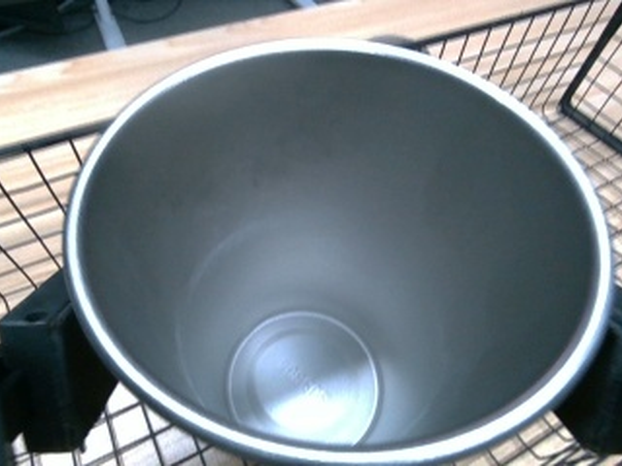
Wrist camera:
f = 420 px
> Work out how far point x=119, y=208 is from the camera's viewpoint.
Roughly 2.8 inches.
> Would you say point x=212, y=74 or point x=325, y=179 is farther from the camera?
Point x=325, y=179.
> What is the depth value of point x=473, y=105?
Roughly 3.3 inches.
> does the camera sit more than 2 inches from point x=414, y=179
Yes.
> What's the distance to point x=321, y=68 from the camera position?
Roughly 3.5 inches.
> What is the true 3D distance from point x=414, y=179 to point x=473, y=105?
Roughly 0.9 inches.
